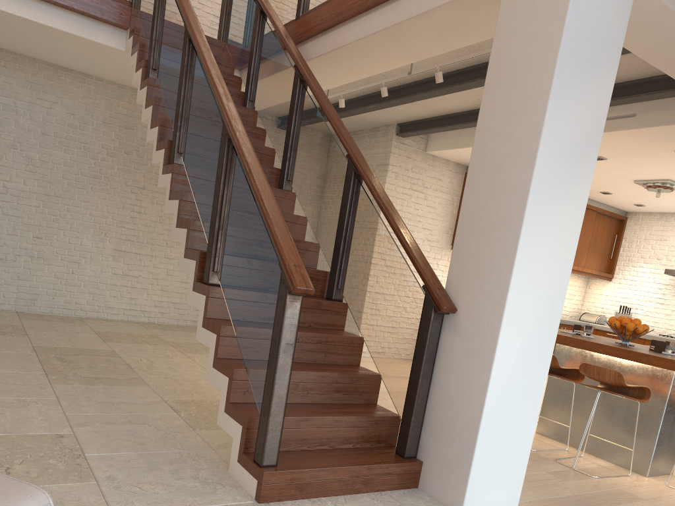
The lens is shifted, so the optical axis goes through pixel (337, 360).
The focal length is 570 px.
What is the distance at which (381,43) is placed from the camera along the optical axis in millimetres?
4377

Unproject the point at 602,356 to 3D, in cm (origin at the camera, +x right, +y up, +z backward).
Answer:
(213, 3, -461)

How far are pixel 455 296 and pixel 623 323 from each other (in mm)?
2168

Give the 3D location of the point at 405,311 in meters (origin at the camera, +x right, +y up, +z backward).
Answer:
(0.40, 0.28, -3.35)

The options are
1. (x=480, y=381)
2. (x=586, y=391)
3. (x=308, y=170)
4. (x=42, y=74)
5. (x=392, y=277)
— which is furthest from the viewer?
(x=42, y=74)

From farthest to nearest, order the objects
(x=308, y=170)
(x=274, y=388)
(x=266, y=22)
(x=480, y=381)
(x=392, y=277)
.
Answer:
1. (x=266, y=22)
2. (x=308, y=170)
3. (x=392, y=277)
4. (x=480, y=381)
5. (x=274, y=388)

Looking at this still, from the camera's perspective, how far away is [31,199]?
6685mm

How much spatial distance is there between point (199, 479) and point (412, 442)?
3.88 ft

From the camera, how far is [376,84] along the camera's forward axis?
5.34 m

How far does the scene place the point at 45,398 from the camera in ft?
12.4

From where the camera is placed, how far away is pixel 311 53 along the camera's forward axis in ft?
16.3

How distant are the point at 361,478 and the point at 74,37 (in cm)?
513

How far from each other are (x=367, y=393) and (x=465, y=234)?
1.12m

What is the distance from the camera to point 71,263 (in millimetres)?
7058

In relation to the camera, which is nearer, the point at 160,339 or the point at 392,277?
the point at 392,277

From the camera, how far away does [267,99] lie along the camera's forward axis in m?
5.05

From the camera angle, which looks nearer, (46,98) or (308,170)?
(308,170)

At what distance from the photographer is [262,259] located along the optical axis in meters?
2.93

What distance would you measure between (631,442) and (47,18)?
20.4ft

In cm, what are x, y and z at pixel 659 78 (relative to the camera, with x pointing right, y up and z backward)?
(255, 223, -454)

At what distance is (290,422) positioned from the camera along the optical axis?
3.01m

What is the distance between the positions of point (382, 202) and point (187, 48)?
1.87 meters

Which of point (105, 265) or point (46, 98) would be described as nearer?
point (46, 98)
